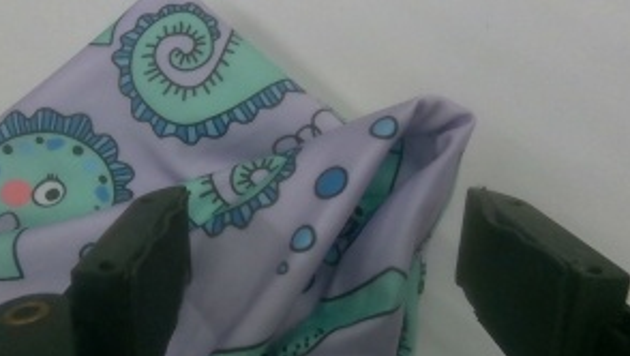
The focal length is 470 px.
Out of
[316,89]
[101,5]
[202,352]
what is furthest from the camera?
[101,5]

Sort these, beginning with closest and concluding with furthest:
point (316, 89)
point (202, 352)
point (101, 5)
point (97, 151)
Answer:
point (202, 352) < point (97, 151) < point (316, 89) < point (101, 5)

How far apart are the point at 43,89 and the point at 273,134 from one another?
0.240 ft

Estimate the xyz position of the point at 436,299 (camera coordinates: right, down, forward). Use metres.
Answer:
(0.036, 0.036, 0.139)

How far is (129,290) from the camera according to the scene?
0.065 metres

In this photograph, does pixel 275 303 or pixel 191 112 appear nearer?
pixel 275 303

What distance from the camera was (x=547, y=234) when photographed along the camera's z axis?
0.082 m

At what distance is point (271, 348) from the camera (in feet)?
0.396

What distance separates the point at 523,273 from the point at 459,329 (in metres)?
0.062

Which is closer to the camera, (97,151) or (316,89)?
(97,151)

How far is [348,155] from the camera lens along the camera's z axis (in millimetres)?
96

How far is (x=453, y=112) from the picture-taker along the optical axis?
4.02 inches

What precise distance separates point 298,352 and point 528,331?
0.056 meters

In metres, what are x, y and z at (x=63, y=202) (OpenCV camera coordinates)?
(-0.075, 0.007, 0.134)

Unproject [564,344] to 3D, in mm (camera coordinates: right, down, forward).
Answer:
(38, 25, 73)

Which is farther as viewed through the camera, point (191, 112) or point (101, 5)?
point (101, 5)

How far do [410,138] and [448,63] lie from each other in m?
0.069

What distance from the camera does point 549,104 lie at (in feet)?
0.523

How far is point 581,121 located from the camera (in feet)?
0.514

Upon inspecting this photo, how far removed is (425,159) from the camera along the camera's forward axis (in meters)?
0.108

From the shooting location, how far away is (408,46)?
16.9cm

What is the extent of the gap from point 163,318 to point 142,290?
0.039 feet

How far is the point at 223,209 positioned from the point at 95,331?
41mm
